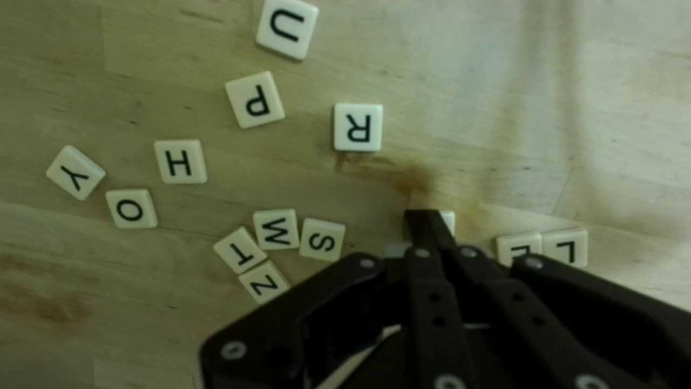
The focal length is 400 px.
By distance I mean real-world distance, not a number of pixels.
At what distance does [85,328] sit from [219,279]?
0.09 m

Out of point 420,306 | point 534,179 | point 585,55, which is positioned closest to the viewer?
point 420,306

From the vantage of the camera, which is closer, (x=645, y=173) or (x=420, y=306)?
(x=420, y=306)

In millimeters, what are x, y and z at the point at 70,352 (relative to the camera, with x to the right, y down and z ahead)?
(-157, 89, 225)

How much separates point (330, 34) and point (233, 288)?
12.8 centimetres

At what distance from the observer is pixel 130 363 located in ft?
0.74

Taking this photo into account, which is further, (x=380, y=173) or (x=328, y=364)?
(x=380, y=173)

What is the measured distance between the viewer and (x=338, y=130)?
15.6 centimetres

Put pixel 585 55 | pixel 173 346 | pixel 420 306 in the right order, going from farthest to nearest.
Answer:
pixel 173 346
pixel 585 55
pixel 420 306

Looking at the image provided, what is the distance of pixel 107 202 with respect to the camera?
7.14 inches

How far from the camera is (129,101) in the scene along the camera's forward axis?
160 mm

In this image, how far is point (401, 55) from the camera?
0.15 metres

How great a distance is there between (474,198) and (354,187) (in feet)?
0.17

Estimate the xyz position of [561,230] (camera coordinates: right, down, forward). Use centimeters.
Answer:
(9.3, 1.5, 17.3)

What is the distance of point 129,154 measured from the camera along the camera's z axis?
6.71 inches

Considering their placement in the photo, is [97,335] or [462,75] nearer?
[462,75]

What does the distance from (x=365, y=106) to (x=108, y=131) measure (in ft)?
0.36

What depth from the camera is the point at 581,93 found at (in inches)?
5.85

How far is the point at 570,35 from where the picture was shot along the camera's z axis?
0.14 metres

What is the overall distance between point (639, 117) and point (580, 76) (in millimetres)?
29

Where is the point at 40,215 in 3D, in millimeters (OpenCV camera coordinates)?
(-145, 9, 187)

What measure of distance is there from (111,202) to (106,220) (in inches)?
0.57

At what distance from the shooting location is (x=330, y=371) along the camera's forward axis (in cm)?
10.8
